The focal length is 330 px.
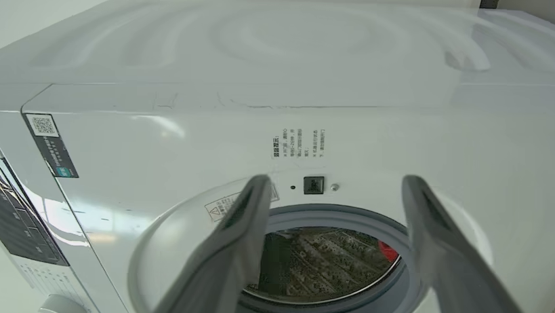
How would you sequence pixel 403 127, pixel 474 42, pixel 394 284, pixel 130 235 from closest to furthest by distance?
pixel 403 127 → pixel 130 235 → pixel 474 42 → pixel 394 284

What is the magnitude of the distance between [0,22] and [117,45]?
690 mm

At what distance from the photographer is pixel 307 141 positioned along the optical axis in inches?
12.10

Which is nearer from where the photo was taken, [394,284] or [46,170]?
[46,170]

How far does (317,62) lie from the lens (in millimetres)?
392

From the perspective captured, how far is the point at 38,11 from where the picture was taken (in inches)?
35.00

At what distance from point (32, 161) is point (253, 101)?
8.33 inches

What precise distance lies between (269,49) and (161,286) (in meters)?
0.337

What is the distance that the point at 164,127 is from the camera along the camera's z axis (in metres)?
0.307

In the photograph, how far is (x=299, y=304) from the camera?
2.083 ft

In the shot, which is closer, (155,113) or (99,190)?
(155,113)

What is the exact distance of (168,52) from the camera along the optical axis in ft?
1.399

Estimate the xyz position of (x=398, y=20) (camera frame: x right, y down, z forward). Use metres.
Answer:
(0.226, -0.257, 0.605)

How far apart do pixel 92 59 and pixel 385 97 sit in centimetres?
32.4

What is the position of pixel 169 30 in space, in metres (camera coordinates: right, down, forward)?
(-0.155, -0.183, 0.519)

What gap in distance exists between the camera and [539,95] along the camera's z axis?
30.3 cm

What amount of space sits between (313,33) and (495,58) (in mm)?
260

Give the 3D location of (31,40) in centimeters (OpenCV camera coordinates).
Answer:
(-30.8, -14.6, 46.7)

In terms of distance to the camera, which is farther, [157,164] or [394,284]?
[394,284]

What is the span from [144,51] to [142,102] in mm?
144

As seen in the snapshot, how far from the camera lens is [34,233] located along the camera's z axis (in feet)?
1.319

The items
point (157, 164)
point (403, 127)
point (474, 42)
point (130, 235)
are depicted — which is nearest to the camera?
point (403, 127)

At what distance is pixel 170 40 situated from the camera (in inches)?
18.44
